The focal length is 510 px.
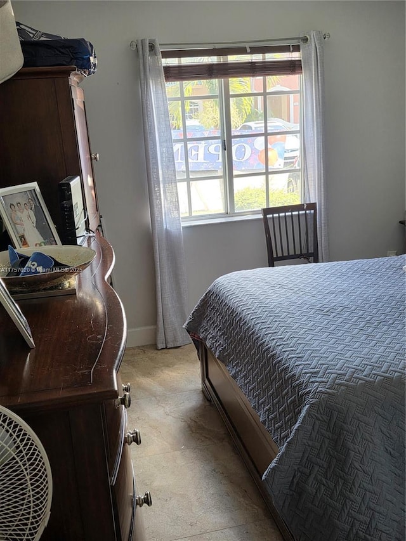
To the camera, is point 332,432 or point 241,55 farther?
point 241,55

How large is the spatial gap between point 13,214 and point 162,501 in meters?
1.31

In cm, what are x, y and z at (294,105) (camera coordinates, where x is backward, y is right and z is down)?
(-366, 66, -119)

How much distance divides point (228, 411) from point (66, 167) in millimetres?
1375

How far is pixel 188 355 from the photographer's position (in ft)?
11.4

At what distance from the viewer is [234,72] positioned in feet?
11.2

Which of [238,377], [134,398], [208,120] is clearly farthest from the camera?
[208,120]

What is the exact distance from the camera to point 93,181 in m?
2.88

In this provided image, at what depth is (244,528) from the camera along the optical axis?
195 cm

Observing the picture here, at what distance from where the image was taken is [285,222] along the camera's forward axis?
3619 millimetres

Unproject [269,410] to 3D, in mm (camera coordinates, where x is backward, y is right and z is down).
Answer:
(-1783, 234, 492)

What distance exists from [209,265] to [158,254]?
1.42 ft

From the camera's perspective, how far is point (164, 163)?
337 cm

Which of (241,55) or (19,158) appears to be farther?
(241,55)

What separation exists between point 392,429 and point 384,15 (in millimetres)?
3188

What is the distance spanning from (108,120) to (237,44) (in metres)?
1.00

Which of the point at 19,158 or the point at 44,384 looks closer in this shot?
the point at 44,384

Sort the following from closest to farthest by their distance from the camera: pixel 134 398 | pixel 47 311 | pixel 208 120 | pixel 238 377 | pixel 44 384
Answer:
pixel 44 384 < pixel 47 311 < pixel 238 377 < pixel 134 398 < pixel 208 120

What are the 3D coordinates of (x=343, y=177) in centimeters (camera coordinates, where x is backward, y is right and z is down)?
(-377, 105, -69)

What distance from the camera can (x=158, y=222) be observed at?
135 inches

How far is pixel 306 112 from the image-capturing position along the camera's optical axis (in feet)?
11.6

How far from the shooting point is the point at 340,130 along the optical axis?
12.1 feet

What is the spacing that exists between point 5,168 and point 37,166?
5.2 inches
